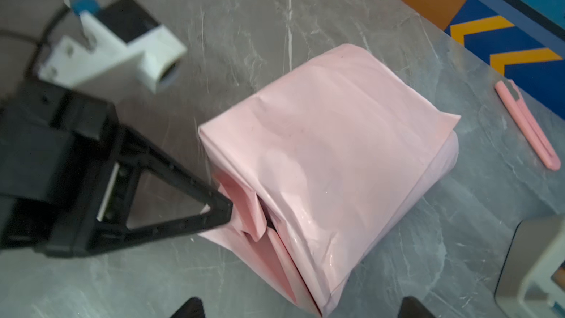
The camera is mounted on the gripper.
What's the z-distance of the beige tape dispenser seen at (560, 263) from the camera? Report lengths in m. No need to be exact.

0.23 m

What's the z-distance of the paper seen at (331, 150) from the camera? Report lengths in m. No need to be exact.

0.19 m

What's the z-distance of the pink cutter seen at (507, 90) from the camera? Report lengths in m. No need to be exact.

0.37 m

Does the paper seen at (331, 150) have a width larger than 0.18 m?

No

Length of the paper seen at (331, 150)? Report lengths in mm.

215 mm

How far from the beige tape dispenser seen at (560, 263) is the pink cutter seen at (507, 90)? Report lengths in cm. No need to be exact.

25 cm

